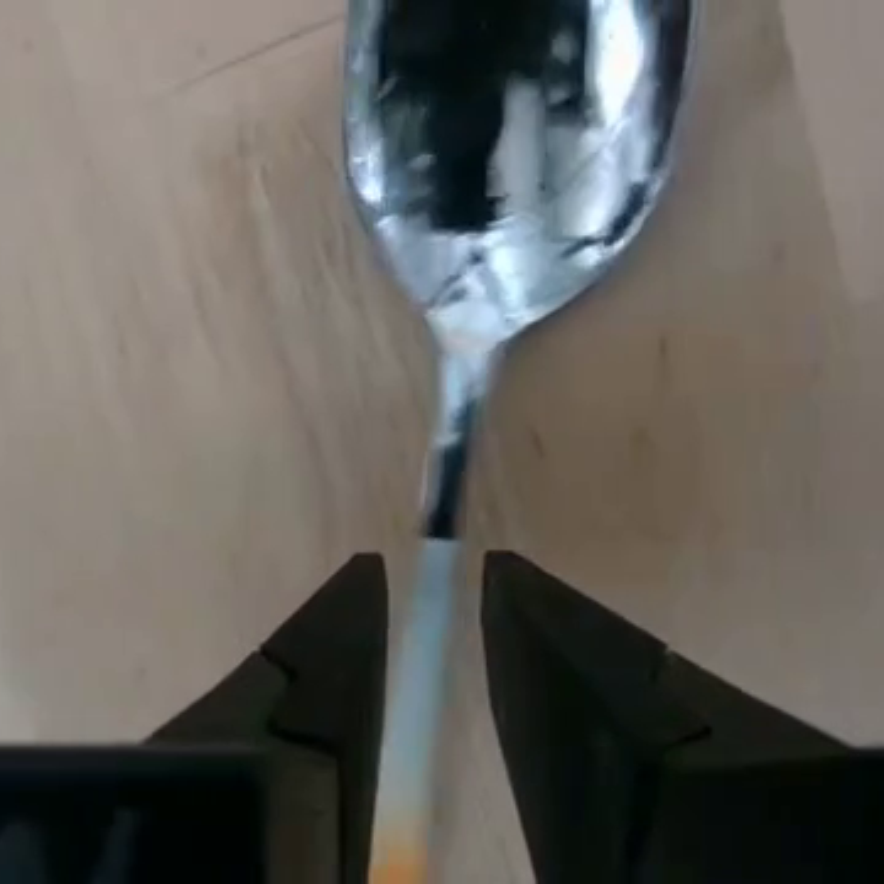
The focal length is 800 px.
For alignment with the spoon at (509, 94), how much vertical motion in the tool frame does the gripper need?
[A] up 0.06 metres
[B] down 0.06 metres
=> [A] up 0.06 metres
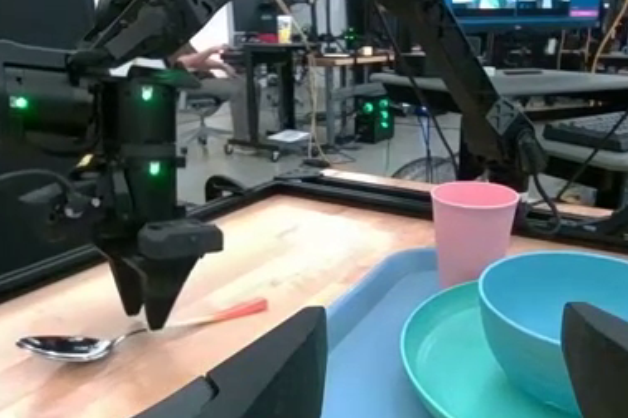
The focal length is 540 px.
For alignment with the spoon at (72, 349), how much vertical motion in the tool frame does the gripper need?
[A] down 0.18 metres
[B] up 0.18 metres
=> [A] down 0.18 metres
